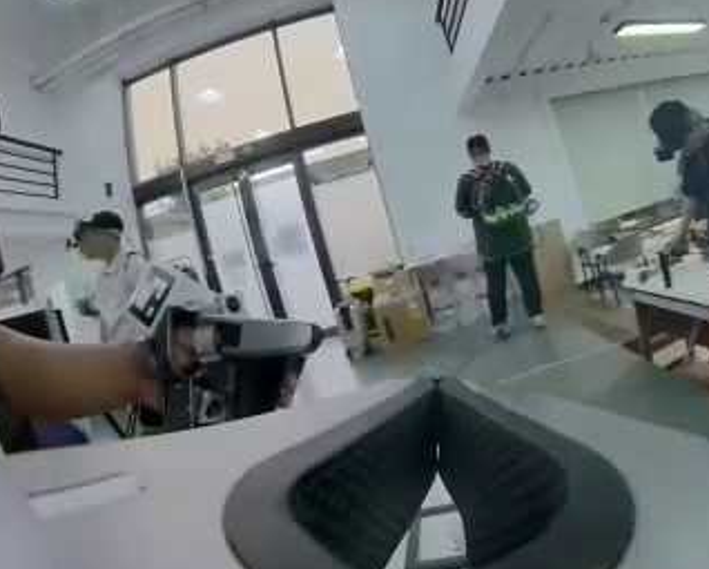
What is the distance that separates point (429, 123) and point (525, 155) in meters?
1.299

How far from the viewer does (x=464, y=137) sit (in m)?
3.714

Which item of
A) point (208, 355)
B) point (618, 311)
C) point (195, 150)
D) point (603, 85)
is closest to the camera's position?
point (208, 355)

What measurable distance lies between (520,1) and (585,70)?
2.838m

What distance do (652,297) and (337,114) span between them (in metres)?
4.070

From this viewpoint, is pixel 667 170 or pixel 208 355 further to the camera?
pixel 667 170

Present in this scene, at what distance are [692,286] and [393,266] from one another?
308.0 cm

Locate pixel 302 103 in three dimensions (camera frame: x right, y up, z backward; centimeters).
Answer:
(-79.4, 237.4, -418.7)

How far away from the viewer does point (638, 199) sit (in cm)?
344.7

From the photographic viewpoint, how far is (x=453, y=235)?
3932mm

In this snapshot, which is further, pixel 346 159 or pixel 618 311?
pixel 346 159

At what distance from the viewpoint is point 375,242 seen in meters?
4.334

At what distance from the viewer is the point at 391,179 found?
13.114ft

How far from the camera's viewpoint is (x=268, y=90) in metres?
4.235

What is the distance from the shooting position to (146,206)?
4.792 meters

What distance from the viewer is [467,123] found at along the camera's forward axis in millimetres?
3678

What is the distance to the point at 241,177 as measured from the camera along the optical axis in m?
4.473

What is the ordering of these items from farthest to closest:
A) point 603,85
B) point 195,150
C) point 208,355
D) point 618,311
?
point 195,150
point 603,85
point 618,311
point 208,355

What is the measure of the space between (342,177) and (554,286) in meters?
3.075

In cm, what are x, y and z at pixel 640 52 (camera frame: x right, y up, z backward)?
(383.1, 308.2, -280.8)

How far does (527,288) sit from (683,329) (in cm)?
152.9

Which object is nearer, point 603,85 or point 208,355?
point 208,355

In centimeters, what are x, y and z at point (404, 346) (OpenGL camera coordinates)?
(48.2, -62.6, -337.5)
